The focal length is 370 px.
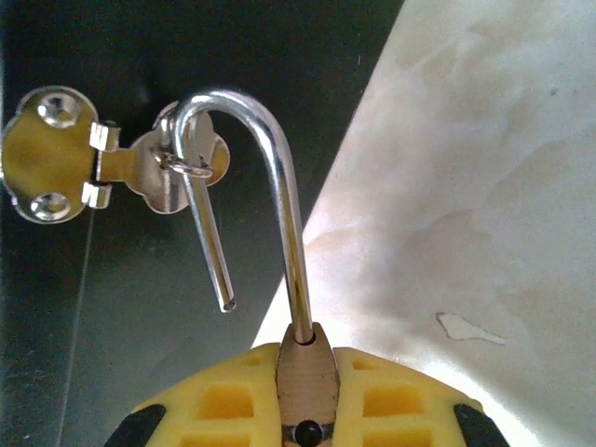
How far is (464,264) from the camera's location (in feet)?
0.306

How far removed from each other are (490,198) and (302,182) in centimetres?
5.2

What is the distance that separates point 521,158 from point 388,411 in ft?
0.205

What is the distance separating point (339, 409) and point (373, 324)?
2.03 inches

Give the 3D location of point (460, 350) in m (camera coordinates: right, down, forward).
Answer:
(0.043, 0.032, 0.096)

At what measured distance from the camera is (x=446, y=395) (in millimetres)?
67

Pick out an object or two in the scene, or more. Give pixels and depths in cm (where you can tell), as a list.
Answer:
- silvery hinged hasp [141,163]
- small brass-coloured padlock [307,366]: 8.3 cm

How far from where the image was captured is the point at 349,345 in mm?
119

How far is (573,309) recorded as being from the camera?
7.9 centimetres

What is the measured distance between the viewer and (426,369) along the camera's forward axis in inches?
4.04

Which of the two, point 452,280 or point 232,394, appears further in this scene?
point 452,280

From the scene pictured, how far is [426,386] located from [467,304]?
0.032 metres

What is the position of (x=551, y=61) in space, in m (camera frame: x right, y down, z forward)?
(0.054, -0.035, 0.077)

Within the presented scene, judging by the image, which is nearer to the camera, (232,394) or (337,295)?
(232,394)

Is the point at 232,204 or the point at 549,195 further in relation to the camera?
the point at 232,204

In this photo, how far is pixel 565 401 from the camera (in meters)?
0.082

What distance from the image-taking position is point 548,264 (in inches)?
3.20

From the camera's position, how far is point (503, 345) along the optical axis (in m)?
0.089
